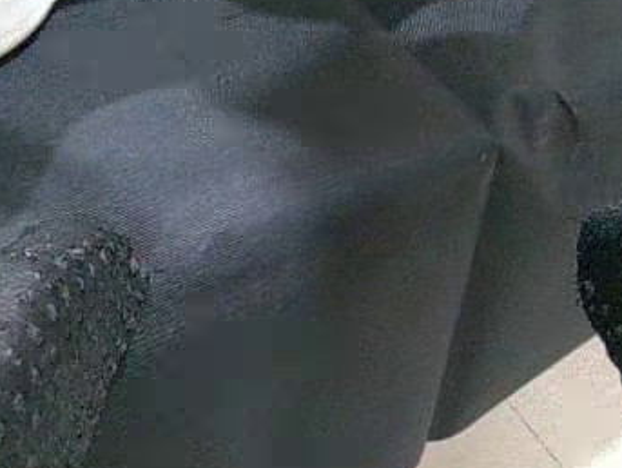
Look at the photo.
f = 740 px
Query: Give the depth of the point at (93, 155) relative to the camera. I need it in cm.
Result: It's 14.4 cm away.
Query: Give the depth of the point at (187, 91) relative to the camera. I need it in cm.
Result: It's 15.8 cm away.
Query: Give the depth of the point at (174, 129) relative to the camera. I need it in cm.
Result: It's 15.2 cm away.
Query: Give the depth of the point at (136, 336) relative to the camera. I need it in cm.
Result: It's 12.1 cm away.
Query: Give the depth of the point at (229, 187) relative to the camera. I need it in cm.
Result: It's 14.6 cm away.
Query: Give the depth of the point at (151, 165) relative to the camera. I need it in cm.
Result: It's 14.5 cm away.
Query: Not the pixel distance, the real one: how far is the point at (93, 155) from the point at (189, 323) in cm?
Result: Estimated: 4.0 cm.
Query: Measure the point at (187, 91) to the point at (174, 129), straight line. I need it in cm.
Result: 1.1 cm or so.
